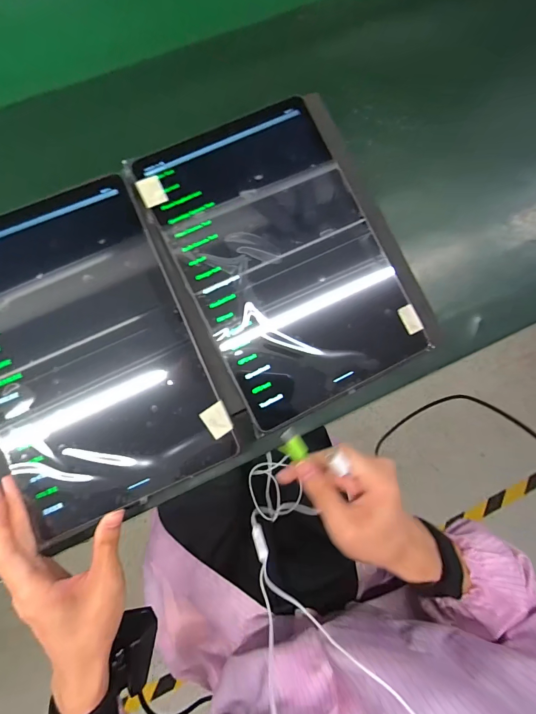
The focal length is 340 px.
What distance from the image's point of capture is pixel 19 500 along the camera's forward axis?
258 mm

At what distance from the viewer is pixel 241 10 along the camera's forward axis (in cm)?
34.5

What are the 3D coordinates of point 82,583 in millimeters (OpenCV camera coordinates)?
(-139, 170, 255)

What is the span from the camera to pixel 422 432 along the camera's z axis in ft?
3.551

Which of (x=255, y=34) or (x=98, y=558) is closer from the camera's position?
(x=98, y=558)

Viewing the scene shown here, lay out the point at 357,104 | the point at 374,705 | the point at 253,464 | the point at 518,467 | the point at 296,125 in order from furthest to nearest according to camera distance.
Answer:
the point at 518,467
the point at 253,464
the point at 357,104
the point at 296,125
the point at 374,705

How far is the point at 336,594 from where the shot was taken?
0.388 meters

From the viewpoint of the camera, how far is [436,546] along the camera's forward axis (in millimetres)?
288

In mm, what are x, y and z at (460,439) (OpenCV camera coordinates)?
(605, 259, 1072)

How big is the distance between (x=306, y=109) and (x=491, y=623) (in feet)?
1.560

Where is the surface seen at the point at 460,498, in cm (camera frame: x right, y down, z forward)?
(61.2, 44.9, 108.3)

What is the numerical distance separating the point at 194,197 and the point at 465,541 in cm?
39.2

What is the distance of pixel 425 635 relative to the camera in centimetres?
26.9

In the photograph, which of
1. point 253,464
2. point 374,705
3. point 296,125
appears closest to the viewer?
point 374,705

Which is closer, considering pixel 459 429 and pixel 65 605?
pixel 65 605

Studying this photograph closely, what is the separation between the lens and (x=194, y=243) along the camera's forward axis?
0.945 feet

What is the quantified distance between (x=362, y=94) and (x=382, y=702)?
1.687 feet

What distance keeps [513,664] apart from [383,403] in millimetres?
883

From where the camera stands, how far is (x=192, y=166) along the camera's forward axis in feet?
0.956

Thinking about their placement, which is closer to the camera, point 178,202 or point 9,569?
point 9,569

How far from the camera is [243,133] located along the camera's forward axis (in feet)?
0.973

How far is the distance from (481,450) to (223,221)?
114.5 centimetres

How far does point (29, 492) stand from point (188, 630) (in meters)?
0.291
